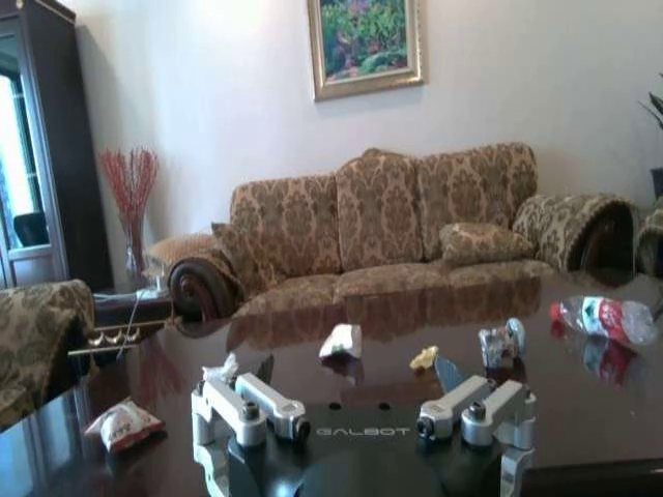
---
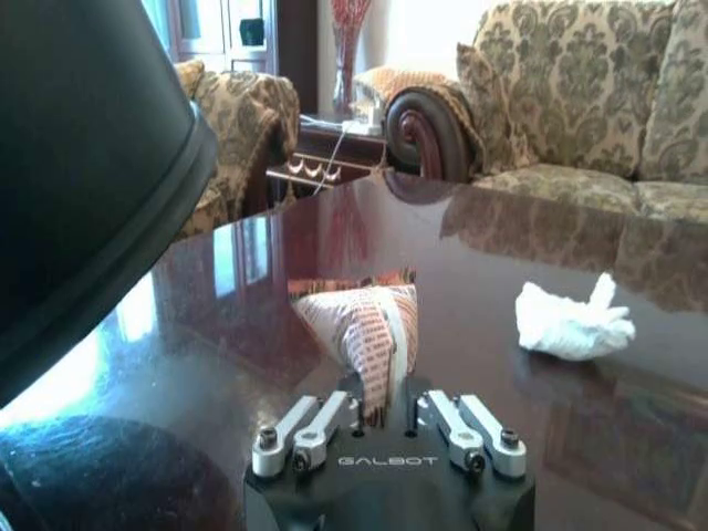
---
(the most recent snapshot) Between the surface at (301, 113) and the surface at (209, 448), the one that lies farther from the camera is the surface at (301, 113).
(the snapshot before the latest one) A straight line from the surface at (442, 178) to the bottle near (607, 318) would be 5.2 ft long.
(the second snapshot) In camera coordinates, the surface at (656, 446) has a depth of 0.8 ft.
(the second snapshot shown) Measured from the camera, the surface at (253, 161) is 3.4 ft away.
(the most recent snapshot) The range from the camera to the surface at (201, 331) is 1.1 ft.
